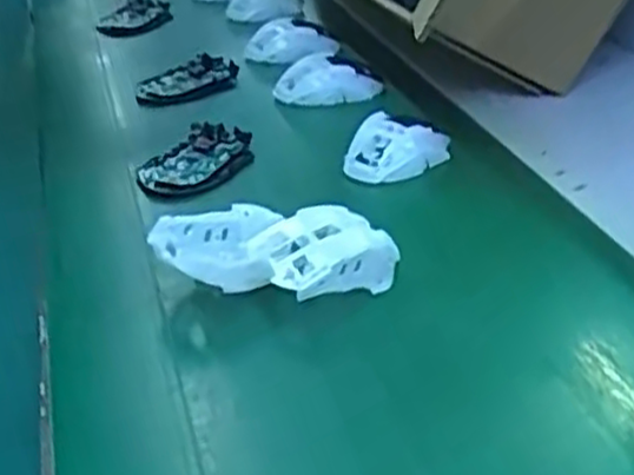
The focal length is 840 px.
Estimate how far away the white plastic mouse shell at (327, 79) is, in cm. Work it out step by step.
Edges: (273, 90), (383, 84)
Physical size ≈ 11.9 cm
Size in the image = √((383 - 273)² + (90 - 84)²) = 110 px
Distance from the camera = focal length × physical size / size in the image = 840 × 11.9 / 110 = 90.9 cm
